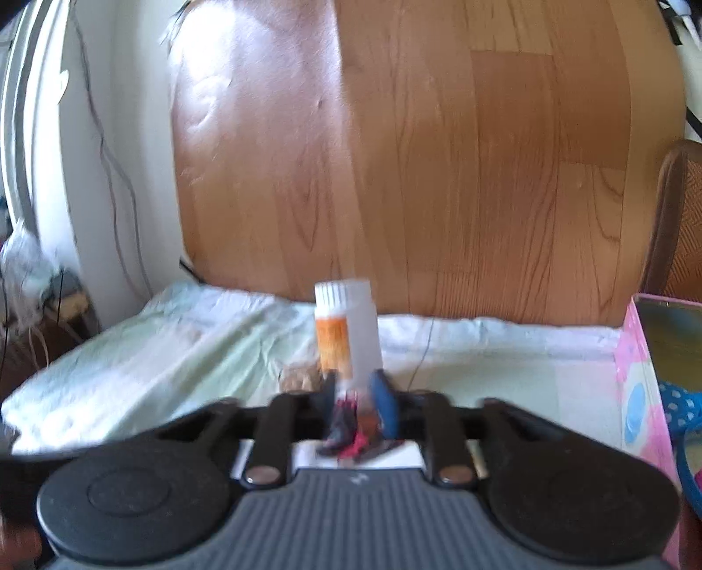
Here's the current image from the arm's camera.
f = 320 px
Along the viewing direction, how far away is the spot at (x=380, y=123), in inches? approx. 12.7 in
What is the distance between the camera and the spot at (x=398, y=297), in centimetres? approx. 42.4 cm
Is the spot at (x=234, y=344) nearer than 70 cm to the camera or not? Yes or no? yes
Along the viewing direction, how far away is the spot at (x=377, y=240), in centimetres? approx. 39.4 cm
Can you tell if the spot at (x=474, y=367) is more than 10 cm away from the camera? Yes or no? yes
